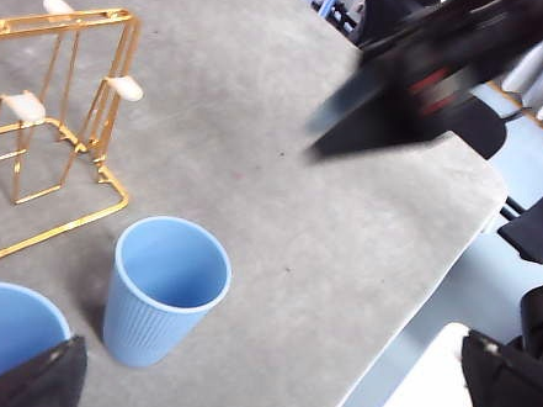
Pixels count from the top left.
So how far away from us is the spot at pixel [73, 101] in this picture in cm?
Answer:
61.9
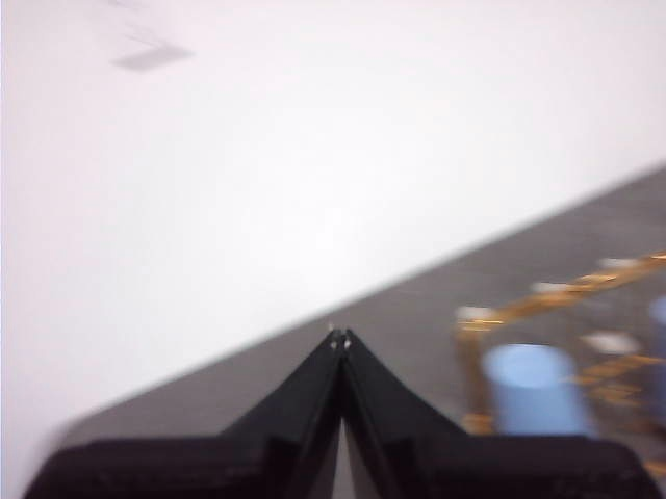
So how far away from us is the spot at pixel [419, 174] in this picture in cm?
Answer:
82.5
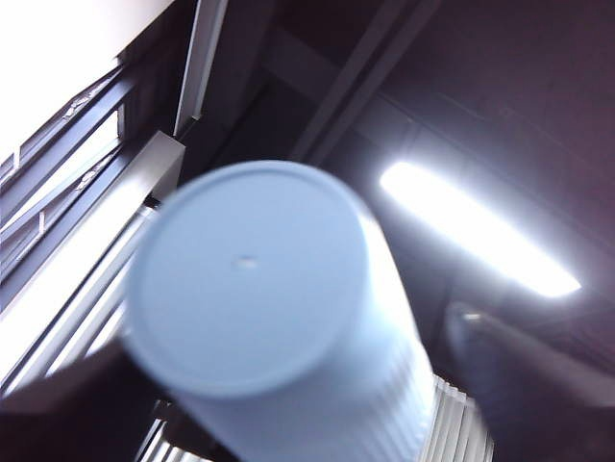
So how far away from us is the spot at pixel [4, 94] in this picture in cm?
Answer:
120.5
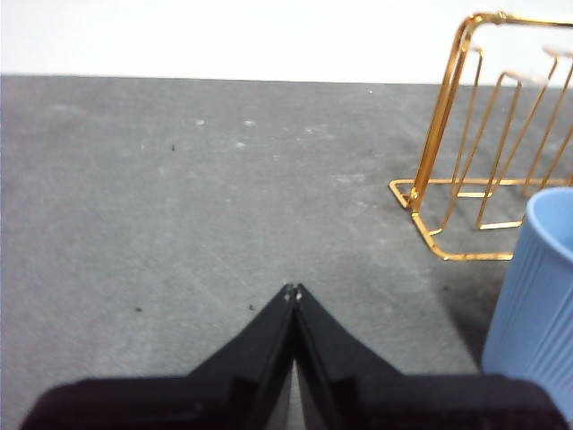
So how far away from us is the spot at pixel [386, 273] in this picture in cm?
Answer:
31.8
